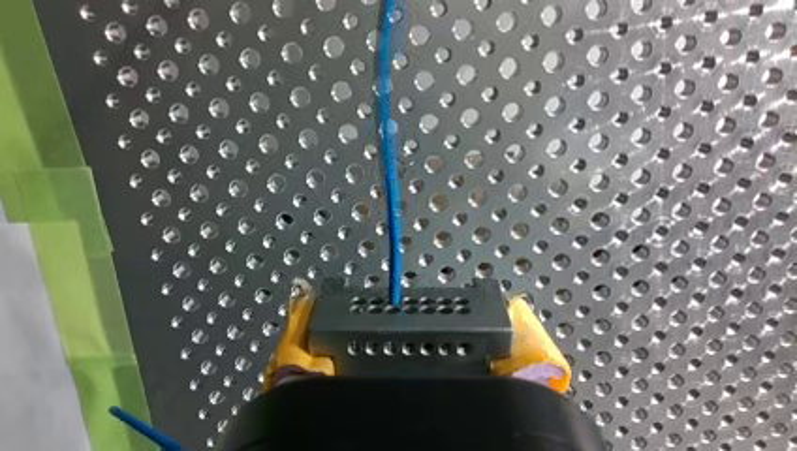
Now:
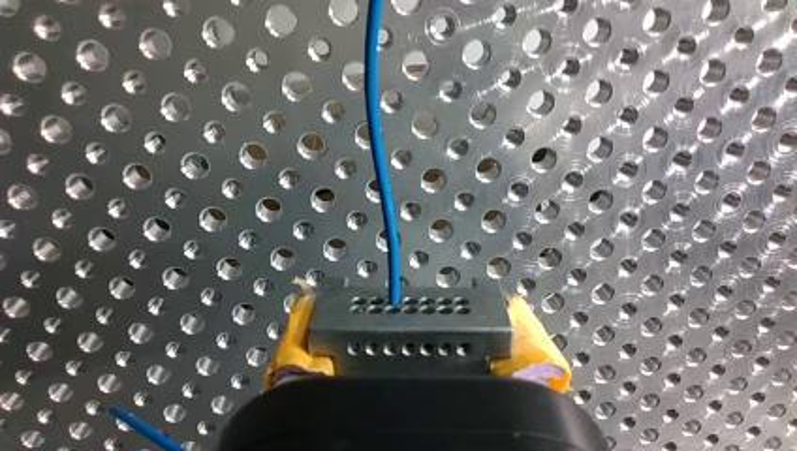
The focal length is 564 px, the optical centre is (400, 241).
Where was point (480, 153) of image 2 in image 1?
[596, 280]
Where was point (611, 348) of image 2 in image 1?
[680, 420]
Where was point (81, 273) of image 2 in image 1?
hidden
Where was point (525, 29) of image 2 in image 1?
[632, 207]
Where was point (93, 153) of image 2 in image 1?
[347, 267]
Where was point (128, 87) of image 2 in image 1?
[377, 230]
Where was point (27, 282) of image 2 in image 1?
hidden
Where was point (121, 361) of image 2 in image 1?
hidden
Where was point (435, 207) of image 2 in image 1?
[561, 313]
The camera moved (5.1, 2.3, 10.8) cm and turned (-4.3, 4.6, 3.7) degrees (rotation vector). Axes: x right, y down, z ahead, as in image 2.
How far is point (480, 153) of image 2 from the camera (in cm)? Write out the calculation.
In image 1: (596, 280)
Lens distortion: small
Corrected for the turn = (596, 280) rotated by (4.3, -4.6, -3.7) degrees = (547, 226)
Shift in y = 226 - 153 = 73 px
Pixels from centre = 226 - 241 = -15 px
Depth = (focal length * move down - pixels from centre * move ahead) / shift = (564 * 2.3 - (-15) * 10.8) / 73 = (1297.2 - (-162)) / 73 = 1459.2 / 73 = 20.0 cm
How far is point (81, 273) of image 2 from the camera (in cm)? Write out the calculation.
In image 1: hidden, so can't triangulate
Depth ≈ 20.8 cm
